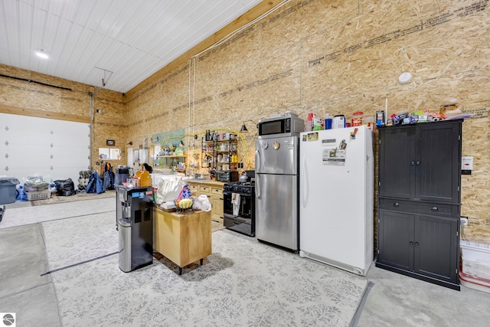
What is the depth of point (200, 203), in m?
2.770
